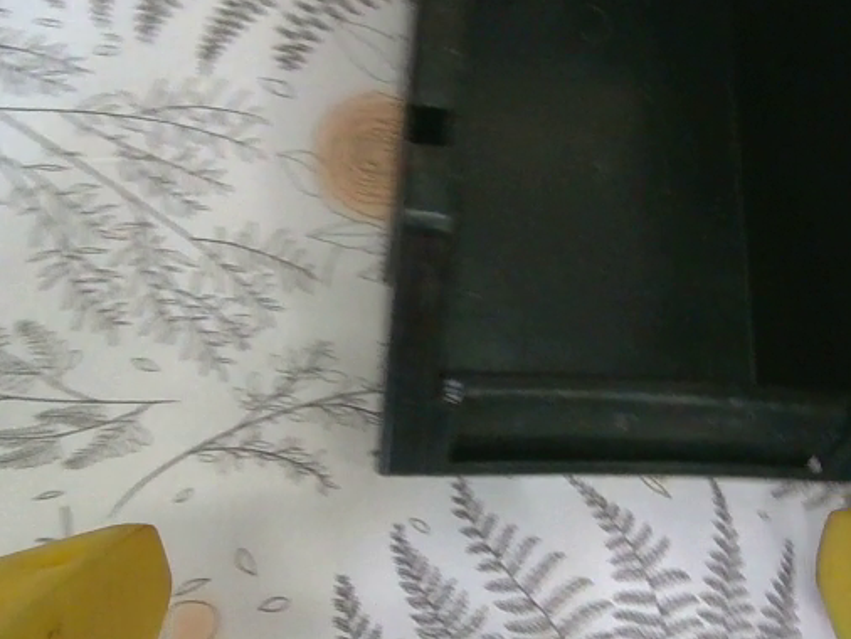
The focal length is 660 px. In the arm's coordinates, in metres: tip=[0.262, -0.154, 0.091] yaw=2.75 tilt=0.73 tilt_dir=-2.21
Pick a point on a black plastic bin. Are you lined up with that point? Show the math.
Black plastic bin: pixel (700, 229)
Where the gripper would land if lowered straight down: (422, 519)
Gap right in the image ~ 0.082 m
Gap up in the image ~ 0.082 m
Image right, in the arm's axes = (cos(yaw), sin(yaw)) = (cos(2.75), sin(2.75)) = (-0.924, 0.382)
Image up, in the arm's axes = (-sin(yaw), cos(yaw)) = (-0.382, -0.924)
Move = gap right * image right + gap up * image up = 0.082 * (-0.924, 0.382) + 0.082 * (-0.382, -0.924) = (-0.107, -0.044) m
Goal = tip + move = (0.262, -0.154) + (-0.107, -0.044) = (0.155, -0.198) m
Distance to move = sqrt((-0.107)**2 + (-0.044)**2) = 0.116 m
Lined up (within 0.02 m)? 0.116 >= 0.02, so no
